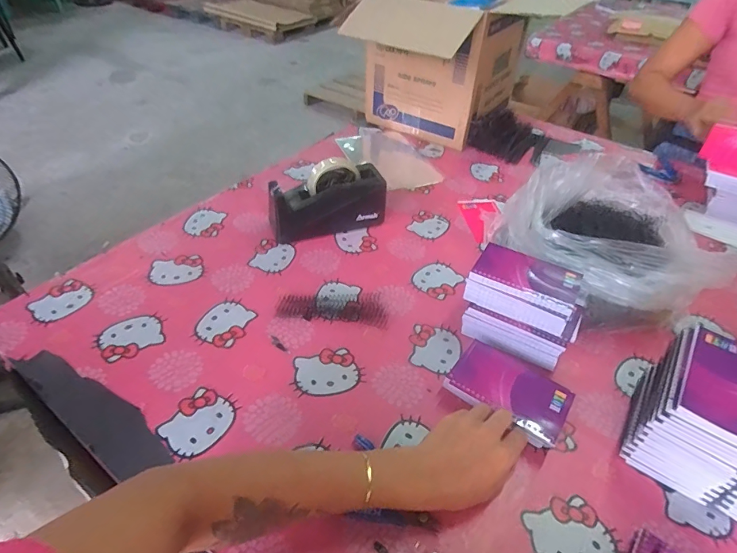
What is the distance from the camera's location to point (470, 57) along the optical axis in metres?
0.937

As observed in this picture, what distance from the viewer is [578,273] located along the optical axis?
58.6 cm

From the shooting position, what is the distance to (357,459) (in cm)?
41.0

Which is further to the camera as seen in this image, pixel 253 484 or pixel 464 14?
pixel 464 14

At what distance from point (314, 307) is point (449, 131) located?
640mm

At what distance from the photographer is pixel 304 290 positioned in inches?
27.16

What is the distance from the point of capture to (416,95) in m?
1.070

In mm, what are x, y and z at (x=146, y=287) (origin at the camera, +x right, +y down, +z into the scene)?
(-348, 17, 685)

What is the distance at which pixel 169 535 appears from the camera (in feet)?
1.034

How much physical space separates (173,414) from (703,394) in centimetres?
57.0

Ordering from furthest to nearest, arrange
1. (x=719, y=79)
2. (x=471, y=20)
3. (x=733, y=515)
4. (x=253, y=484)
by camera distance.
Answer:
(x=719, y=79) → (x=471, y=20) → (x=733, y=515) → (x=253, y=484)

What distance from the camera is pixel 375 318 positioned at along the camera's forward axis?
650 mm

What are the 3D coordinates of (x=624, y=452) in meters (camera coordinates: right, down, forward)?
(0.292, 0.201, 0.498)

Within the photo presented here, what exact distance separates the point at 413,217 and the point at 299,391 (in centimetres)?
43.5

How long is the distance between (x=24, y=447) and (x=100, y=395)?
3.992 ft

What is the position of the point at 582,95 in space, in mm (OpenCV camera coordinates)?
(1204, -1017, 2458)

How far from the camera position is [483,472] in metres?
0.423

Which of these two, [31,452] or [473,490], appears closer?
[473,490]

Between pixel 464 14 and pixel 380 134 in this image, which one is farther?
pixel 380 134

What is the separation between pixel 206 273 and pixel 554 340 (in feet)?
1.748

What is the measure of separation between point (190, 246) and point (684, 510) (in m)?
0.771

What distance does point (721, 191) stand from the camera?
2.879 ft

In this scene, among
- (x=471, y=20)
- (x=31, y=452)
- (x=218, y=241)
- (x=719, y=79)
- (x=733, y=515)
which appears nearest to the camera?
(x=733, y=515)
